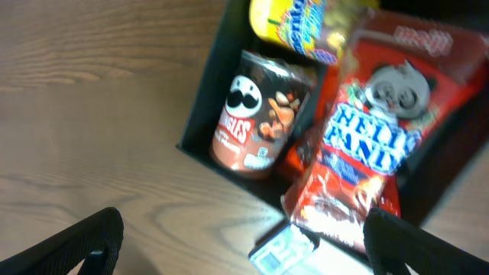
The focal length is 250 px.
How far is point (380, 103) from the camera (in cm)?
14.3
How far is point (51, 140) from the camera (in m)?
0.459
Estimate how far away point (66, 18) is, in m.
0.383
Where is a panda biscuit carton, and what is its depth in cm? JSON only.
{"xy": [415, 75], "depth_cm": 13.5}
